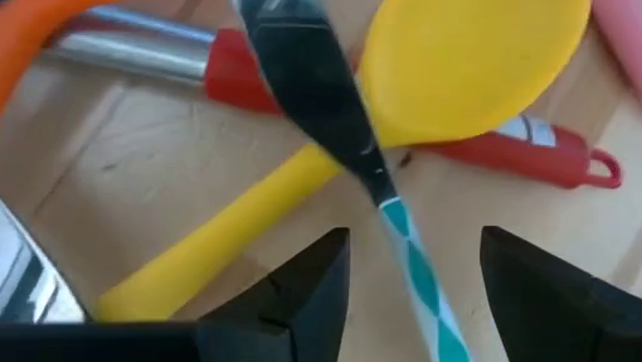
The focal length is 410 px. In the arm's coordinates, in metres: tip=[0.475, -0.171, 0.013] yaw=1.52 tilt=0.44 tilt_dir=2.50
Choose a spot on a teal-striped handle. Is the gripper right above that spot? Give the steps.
Teal-striped handle: pixel (409, 274)
Spot straight below the gripper: (419, 245)
Error right in the picture: about -0.004 m
Error up in the picture: about -0.007 m
Picture right, in the arm's axes = (cos(yaw), sin(yaw)) = (cos(1.52), sin(1.52)) = (0.051, 0.999)
Picture up, in the arm's axes = (-sin(yaw), cos(yaw)) = (-0.999, 0.051)
Move = error right * picture right + error up * picture up = -0.004 * (0.051, 0.999) + (-0.007) * (-0.999, 0.051) = (0.007, -0.004) m
New position = tip + move = (0.475, -0.171) + (0.007, -0.004) = (0.482, -0.175) m
Length of the move = sqrt(0.007^2 + (-0.004)^2) = 0.008 m
Lined up (within 0.02 m)? 0.008 < 0.02, so yes
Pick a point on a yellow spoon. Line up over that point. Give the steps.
Yellow spoon: pixel (481, 30)
Spot straight below the gripper: (419, 245)
Error right in the picture: about 0.011 m
Error up in the picture: about 0.054 m
Picture right, in the arm's axes = (cos(yaw), sin(yaw)) = (cos(1.52), sin(1.52)) = (0.051, 0.999)
Picture up, in the arm's axes = (-sin(yaw), cos(yaw)) = (-0.999, 0.051)
Move = error right * picture right + error up * picture up = 0.011 * (0.051, 0.999) + 0.054 * (-0.999, 0.051) = (-0.053, 0.014) m
New position = tip + move = (0.475, -0.171) + (-0.053, 0.014) = (0.422, -0.157) m
Length of the move = sqrt((-0.053)^2 + 0.014^2) = 0.055 m
Lined up before moving (within 0.02 m)? 0.055 >= 0.02, so no
